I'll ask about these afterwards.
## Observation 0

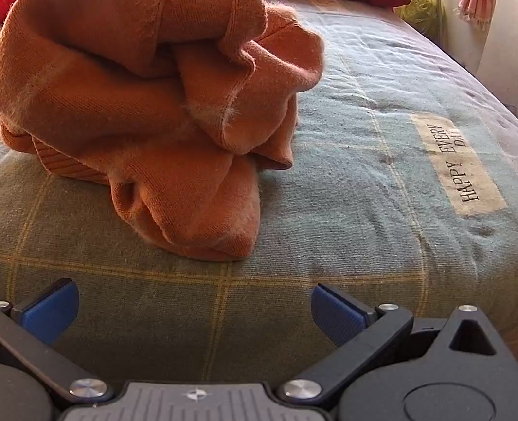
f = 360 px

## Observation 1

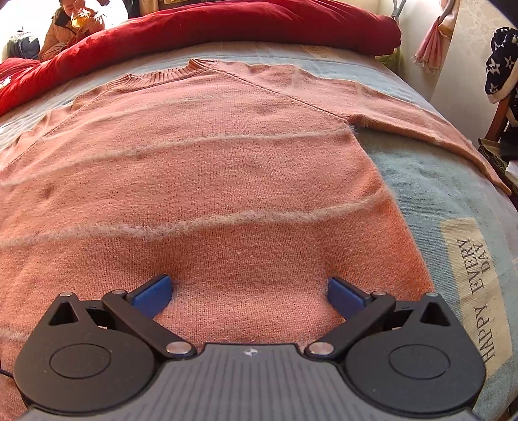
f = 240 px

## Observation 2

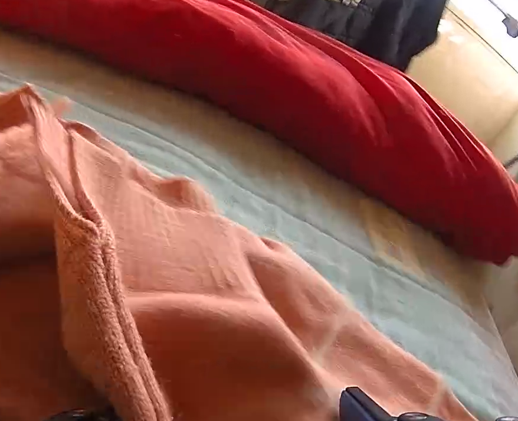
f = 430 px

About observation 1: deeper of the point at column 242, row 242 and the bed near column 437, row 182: the bed near column 437, row 182
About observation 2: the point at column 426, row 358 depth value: 14.2in
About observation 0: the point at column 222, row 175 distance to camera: 9.6in
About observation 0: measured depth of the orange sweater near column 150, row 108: 8.2in
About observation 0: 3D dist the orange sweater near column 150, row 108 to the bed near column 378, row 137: 10.3in
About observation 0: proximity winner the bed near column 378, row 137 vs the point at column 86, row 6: the point at column 86, row 6
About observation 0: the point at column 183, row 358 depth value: 9.8in
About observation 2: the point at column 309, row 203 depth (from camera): 18.4in
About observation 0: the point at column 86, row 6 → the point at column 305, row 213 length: 8.9in
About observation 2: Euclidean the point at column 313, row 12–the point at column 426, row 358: 42.9in
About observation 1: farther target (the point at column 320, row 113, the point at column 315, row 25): the point at column 315, row 25
